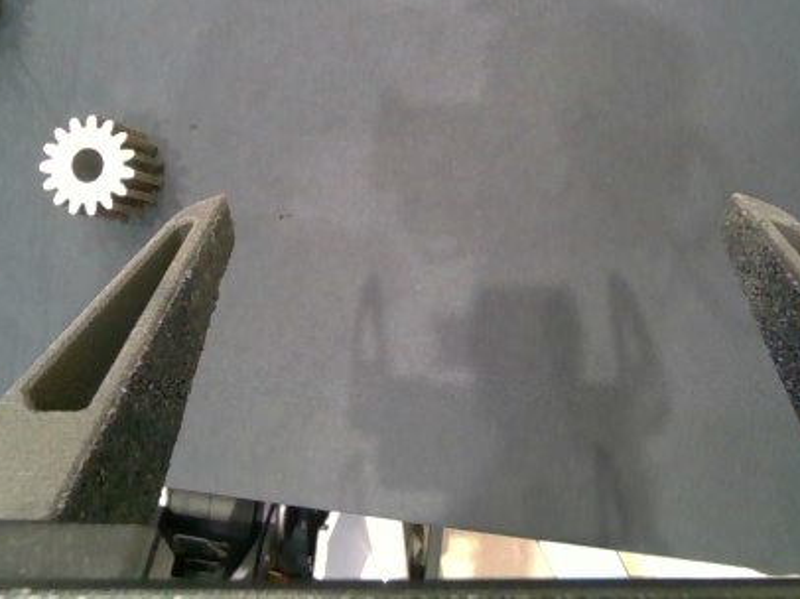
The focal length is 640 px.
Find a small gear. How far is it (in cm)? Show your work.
Position in the image: (105, 166)
Edge pixels: (97, 216), (106, 120)
Span in the image = √((106 − 97)² + (216 − 120)²) = 96 px
Actual span ≈ 4.0 cm
Depth = focal length × actual span / span in the image = 640 × 4.0 / 96 = 26.7 cm
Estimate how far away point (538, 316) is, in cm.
26.6
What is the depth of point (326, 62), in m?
0.282
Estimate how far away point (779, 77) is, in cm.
26.0
